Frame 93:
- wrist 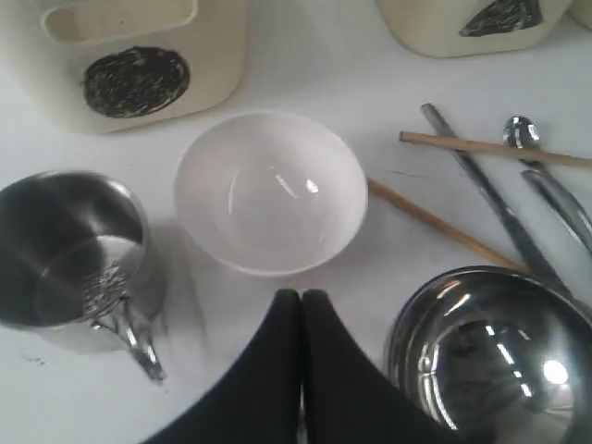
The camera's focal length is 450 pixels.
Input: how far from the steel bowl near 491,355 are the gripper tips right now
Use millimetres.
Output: 166 mm
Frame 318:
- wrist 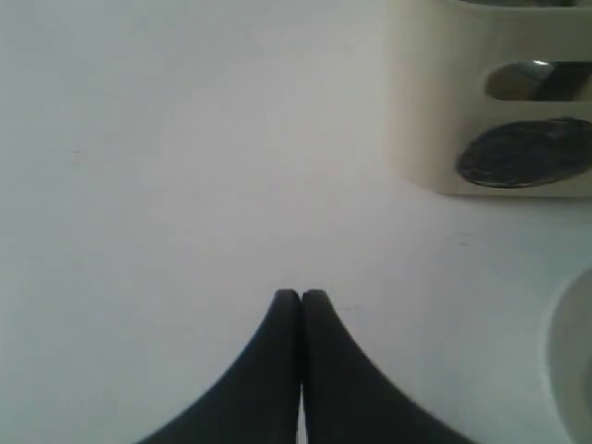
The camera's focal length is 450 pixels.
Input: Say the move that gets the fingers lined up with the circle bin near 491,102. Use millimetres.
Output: right 84 mm and up 42 mm
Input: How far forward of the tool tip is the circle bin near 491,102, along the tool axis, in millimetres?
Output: 102 mm
